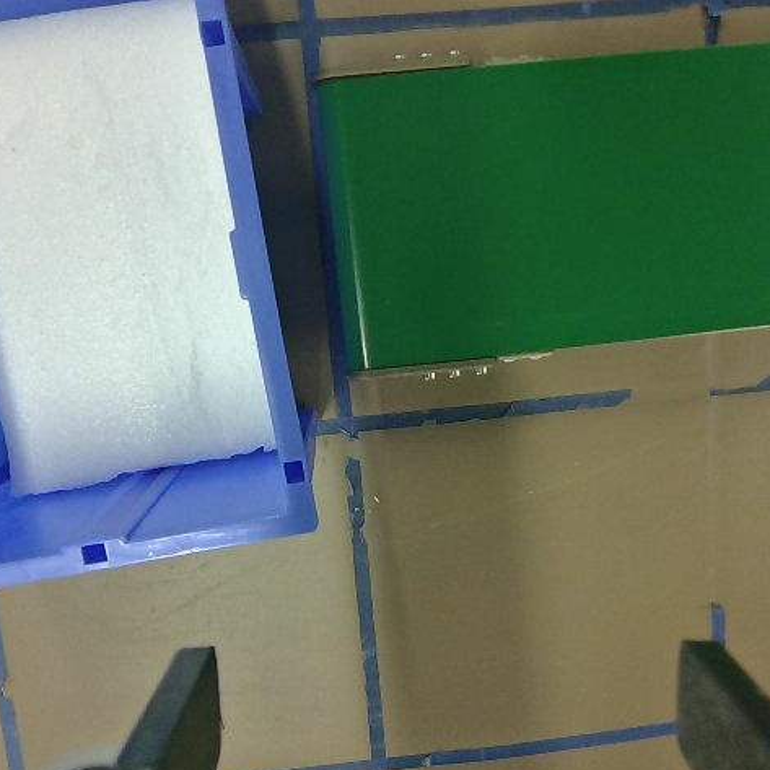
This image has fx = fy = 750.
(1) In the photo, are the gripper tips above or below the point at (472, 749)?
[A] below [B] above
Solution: B
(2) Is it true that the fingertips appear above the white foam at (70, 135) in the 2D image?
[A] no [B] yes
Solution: A
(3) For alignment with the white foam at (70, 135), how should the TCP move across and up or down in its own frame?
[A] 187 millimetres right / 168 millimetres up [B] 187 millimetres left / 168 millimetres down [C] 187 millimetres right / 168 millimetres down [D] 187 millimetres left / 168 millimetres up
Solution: D
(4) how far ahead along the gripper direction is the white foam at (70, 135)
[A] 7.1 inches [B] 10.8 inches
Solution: B
